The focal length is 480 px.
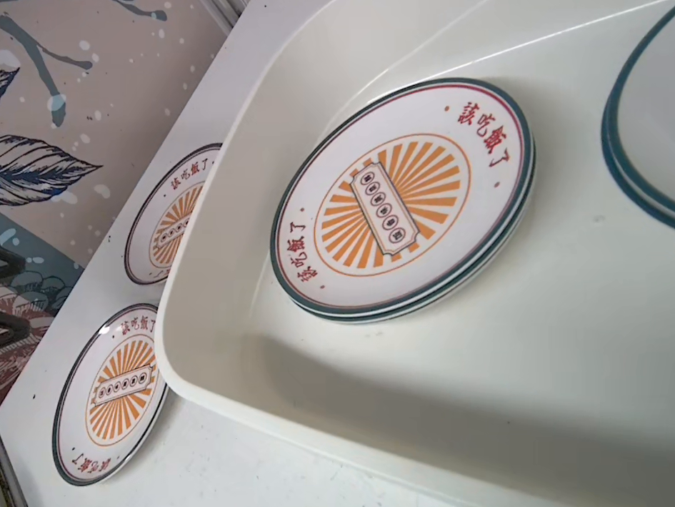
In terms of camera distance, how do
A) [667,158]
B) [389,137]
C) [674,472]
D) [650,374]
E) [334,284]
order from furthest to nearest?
[389,137]
[334,284]
[667,158]
[650,374]
[674,472]

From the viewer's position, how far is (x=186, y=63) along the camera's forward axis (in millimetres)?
781

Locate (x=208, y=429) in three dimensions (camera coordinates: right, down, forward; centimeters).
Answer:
(-10.2, 13.2, 36.2)

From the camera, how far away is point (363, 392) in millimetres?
315

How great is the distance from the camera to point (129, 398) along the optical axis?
42.3cm

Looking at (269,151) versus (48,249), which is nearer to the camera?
(269,151)

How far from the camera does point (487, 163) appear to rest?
0.34 m

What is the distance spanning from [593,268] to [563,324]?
0.105ft

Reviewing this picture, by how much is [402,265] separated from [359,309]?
40mm

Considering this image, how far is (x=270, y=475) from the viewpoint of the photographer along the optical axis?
0.32 m

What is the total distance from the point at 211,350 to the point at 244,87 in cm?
39.9

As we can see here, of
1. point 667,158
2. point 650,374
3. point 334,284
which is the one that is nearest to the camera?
point 650,374

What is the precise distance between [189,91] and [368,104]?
17.81 inches

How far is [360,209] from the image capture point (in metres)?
0.38

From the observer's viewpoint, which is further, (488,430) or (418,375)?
(418,375)

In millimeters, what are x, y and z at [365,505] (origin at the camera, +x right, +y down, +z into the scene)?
(15, 136, 277)

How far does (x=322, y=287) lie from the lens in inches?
13.65

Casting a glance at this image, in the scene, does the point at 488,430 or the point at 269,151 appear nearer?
the point at 488,430

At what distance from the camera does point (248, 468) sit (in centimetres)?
32.5

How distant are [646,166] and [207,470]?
12.24 inches

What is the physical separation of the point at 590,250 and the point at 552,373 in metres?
0.07

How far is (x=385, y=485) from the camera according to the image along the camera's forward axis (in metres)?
0.28

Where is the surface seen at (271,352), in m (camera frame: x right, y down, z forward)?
(-0.052, 0.072, 0.368)
